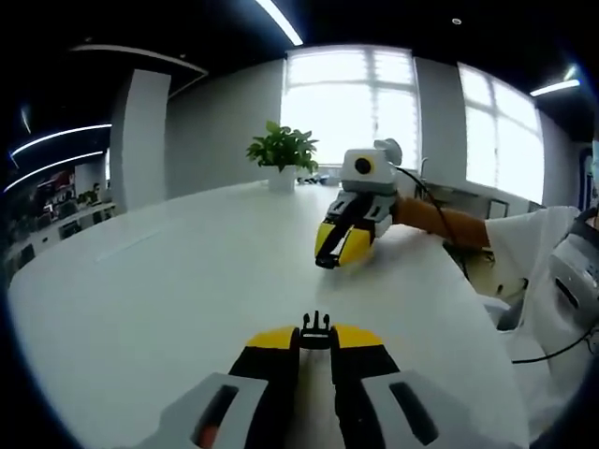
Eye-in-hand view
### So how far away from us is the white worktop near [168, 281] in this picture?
approx. 19.7 cm

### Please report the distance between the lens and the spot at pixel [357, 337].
approx. 9.1 cm

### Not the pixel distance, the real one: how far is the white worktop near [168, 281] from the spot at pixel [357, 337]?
approx. 22.5 cm

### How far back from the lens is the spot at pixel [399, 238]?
approx. 34.3 cm

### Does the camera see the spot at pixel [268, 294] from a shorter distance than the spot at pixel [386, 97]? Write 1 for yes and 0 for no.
1

